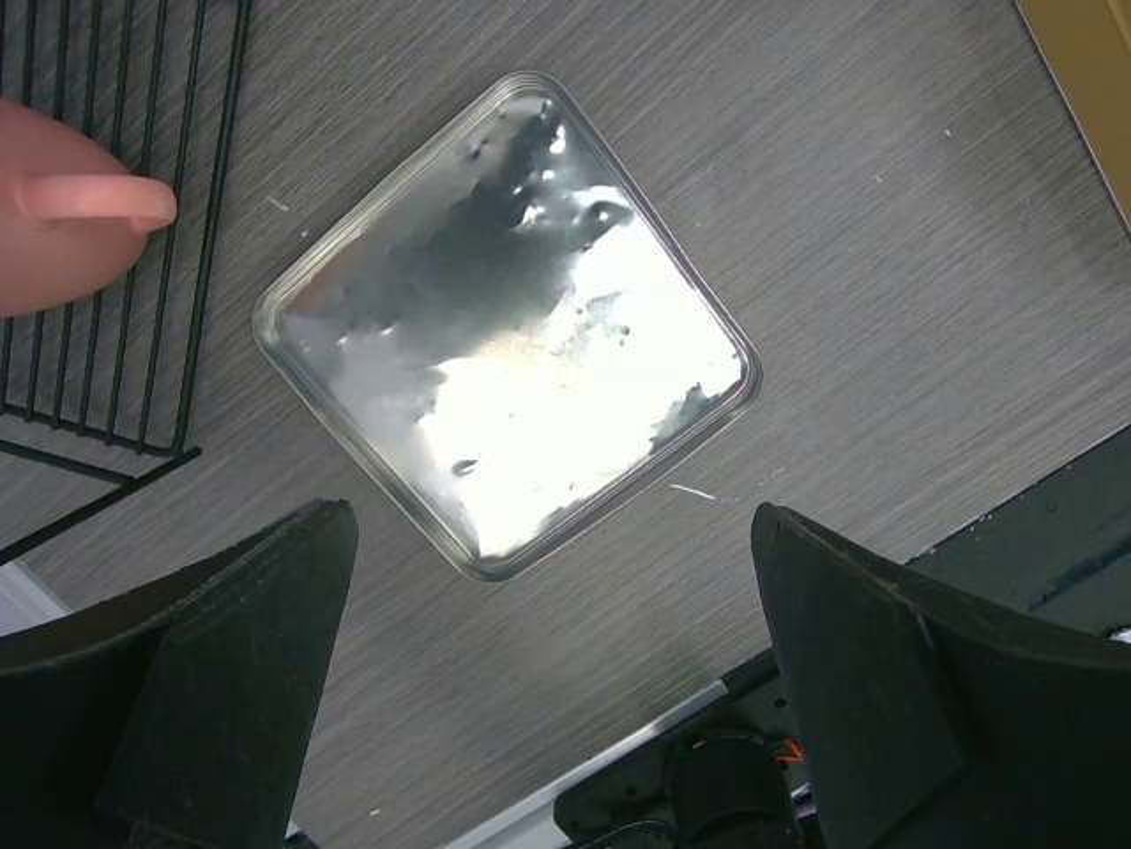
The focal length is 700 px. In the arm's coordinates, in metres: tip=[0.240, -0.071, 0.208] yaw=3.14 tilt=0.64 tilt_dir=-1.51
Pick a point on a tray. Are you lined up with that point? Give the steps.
Tray: pixel (500, 331)
Spot straight below the gripper: (572, 371)
Error right in the image ≈ -0.035 m
Error up in the image ≈ 0.020 m
Image right, in the arm's axes = (cos(yaw), sin(yaw)) = (cos(3.14), sin(3.14)) = (-1.000, 0.002)
Image up, in the arm's axes = (-sin(yaw), cos(yaw)) = (-0.002, -1.000)
Move = error right · image right + error up · image up = -0.035 · (-1.000, 0.002) + 0.020 · (-0.002, -1.000) = (0.035, -0.020) m
New position = tip + move = (0.240, -0.071) + (0.035, -0.020) = (0.275, -0.091) m
Length of the move = √(0.035² + (-0.020)²) = 0.040 m
Lined up (within 0.02 m)? 0.040 ≥ 0.02, so no
